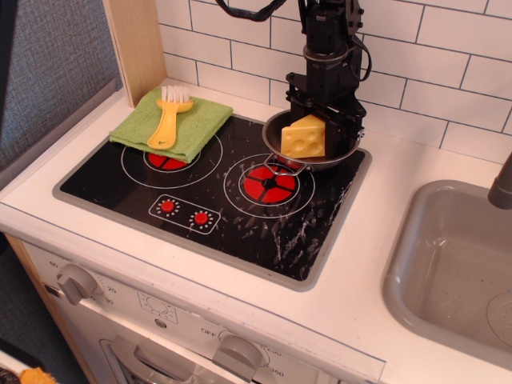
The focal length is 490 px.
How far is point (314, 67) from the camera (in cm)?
44.7
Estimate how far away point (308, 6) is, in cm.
42.8
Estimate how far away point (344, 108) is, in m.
0.447
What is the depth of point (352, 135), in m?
0.459
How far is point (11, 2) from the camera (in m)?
0.160
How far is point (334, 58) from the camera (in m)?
0.425
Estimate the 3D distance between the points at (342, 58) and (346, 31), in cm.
2.4
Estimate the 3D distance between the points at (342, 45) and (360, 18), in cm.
2.8
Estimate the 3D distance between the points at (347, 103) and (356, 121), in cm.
1.9
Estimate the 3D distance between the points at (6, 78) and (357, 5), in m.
0.324
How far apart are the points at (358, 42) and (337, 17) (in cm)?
5.0
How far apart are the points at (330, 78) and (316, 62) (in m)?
0.024
